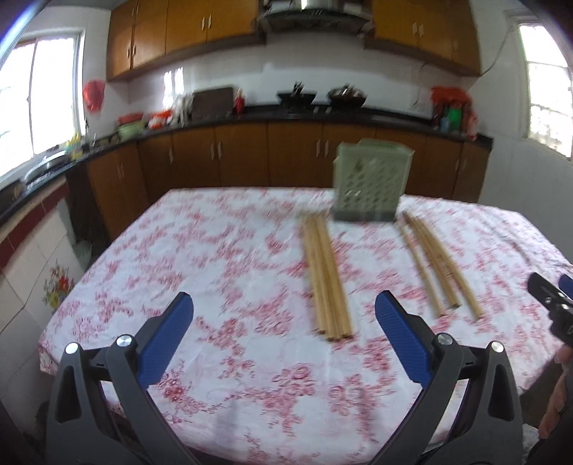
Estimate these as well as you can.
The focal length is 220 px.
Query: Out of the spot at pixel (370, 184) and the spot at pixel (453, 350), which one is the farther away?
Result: spot at pixel (370, 184)
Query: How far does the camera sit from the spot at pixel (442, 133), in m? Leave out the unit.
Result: 1.22
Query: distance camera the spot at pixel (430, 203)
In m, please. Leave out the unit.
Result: 0.48
